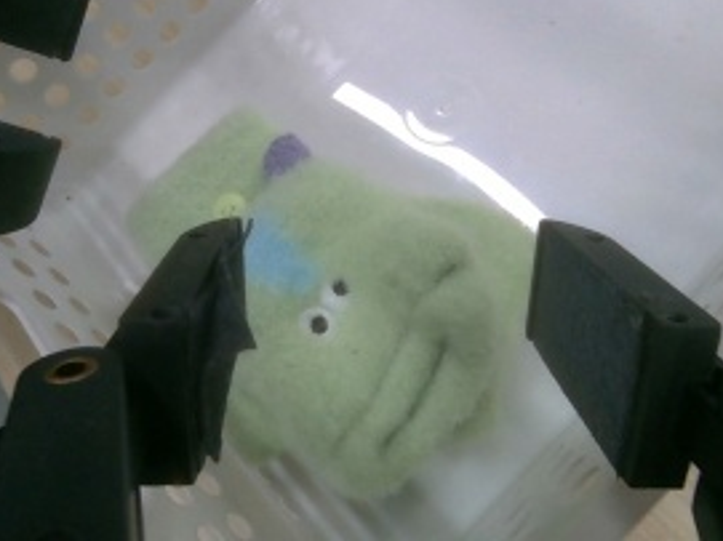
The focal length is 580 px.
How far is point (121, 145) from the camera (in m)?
0.238
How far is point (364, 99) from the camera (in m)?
0.214
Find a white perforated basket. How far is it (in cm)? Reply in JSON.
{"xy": [620, 62], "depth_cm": 19.0}
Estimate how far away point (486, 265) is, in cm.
18.1
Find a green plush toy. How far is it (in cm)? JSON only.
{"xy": [388, 270], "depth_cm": 13.9}
